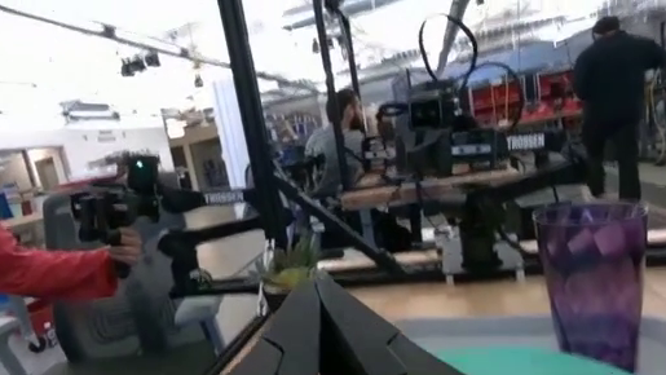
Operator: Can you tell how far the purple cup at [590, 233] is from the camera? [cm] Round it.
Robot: About 37 cm.
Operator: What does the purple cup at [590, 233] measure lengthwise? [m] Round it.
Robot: close to 0.15 m
